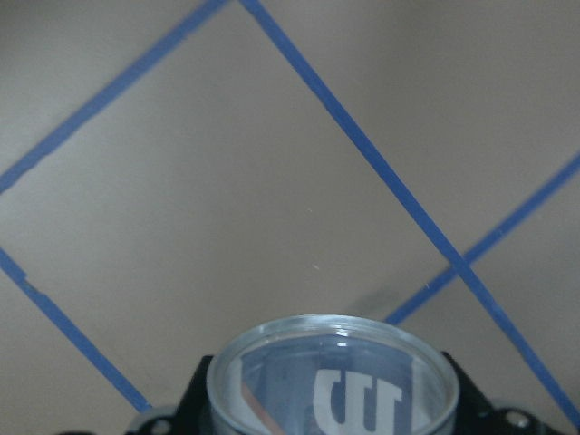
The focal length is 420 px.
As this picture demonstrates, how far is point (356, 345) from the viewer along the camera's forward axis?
0.27 metres

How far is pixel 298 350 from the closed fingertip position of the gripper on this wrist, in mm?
109

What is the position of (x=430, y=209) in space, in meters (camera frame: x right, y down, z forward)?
(0.098, -0.007, 0.296)

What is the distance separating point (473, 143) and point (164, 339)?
0.25 metres

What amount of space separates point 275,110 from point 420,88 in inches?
3.95

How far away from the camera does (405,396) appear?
0.784 ft

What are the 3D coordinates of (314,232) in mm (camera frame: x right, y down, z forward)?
(16, 9, 290)

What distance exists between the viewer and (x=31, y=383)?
0.921 feet

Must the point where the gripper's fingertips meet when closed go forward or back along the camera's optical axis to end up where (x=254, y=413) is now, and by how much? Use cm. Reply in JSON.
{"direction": "forward", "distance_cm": 7.5}

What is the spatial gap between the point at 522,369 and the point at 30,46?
0.41 m

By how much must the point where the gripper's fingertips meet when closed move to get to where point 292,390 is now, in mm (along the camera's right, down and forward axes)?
(-12, 45, 93)

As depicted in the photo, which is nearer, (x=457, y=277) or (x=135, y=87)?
(x=135, y=87)

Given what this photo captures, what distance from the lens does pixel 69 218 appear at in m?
0.27

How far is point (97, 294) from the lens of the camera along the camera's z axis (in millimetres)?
279

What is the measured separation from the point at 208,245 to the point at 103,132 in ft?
0.32

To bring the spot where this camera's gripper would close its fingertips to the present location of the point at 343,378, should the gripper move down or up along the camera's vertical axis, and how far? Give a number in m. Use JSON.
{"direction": "down", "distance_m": 0.040}

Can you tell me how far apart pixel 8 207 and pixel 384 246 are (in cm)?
24.9

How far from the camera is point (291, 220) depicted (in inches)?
11.31

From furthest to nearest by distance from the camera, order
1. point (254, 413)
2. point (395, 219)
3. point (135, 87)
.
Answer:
point (395, 219)
point (135, 87)
point (254, 413)

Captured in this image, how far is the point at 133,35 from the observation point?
26.6 cm

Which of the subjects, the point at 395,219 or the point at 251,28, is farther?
the point at 395,219

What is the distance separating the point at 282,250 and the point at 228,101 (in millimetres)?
105

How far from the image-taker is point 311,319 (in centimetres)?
27.9

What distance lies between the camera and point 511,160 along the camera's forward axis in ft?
0.98

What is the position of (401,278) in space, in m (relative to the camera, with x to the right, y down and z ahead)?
(0.079, 0.042, 0.299)

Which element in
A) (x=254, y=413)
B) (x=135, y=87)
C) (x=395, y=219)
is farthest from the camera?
(x=395, y=219)

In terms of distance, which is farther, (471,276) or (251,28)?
(471,276)
